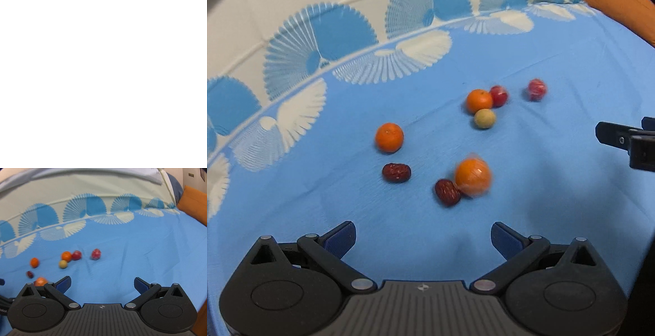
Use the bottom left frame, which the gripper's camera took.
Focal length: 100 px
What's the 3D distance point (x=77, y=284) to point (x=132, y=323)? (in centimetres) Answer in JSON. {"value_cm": 20.8}
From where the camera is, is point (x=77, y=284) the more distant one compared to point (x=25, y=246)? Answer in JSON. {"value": false}
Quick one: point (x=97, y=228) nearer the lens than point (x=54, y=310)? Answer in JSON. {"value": false}
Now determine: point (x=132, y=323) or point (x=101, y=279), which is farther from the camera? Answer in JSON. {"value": "point (x=101, y=279)"}
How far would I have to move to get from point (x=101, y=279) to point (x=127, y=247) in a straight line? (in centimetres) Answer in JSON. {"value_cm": 14.9}
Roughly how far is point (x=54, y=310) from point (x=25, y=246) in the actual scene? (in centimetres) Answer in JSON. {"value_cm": 52.0}
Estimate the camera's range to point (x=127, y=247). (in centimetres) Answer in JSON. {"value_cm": 32.1}
